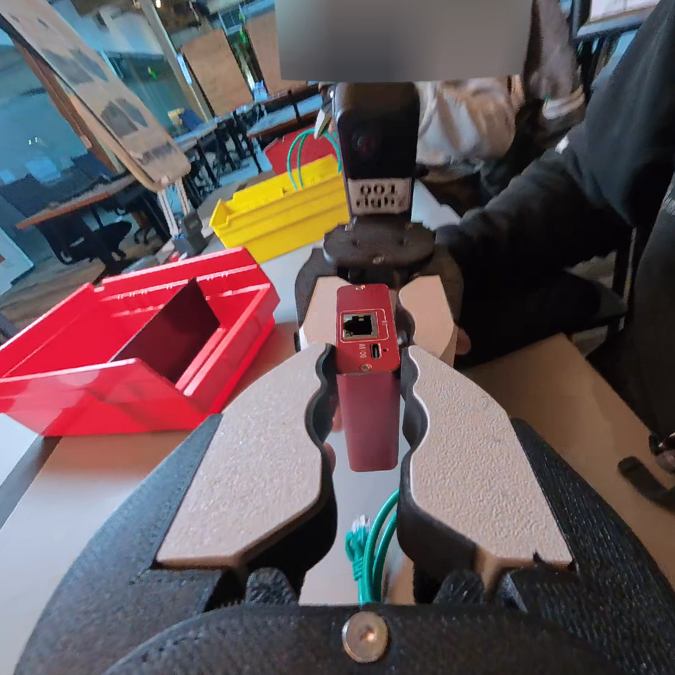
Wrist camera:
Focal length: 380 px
Need depth of the empty red bin at pixel column 112, row 365 from the camera. In millimetres, please. Roughly is fine. Don't use digits. Three hundred thirty-six millimetres.
At what distance from the camera does the yellow bin at pixel column 278, row 214 appear (millimetres)? Roughly is fine. Don't use digits. Seven hundred forty-six millimetres.
Which object has the greater depth, pixel column 321, row 474 or pixel column 50, row 425? Pixel column 50, row 425.
How far into the scene is the small dark-red switch at pixel column 369, row 414, counting from the camera (millimetres)? Roughly is fine. Don't use digits. One hundred forty-three millimetres.
distance from camera to pixel column 267, row 185 (millimetres)? Roughly is fine. Don't use digits. Nine hundred twenty-three millimetres.
quick check: pixel column 440, row 394 or pixel column 452, row 319 closer to cam? Pixel column 440, row 394.
Find the depth of pixel column 1, row 142. In millimetres, please. Roughly is fine. Don't use digits. Four thousand nine hundred sixty-seven millimetres.
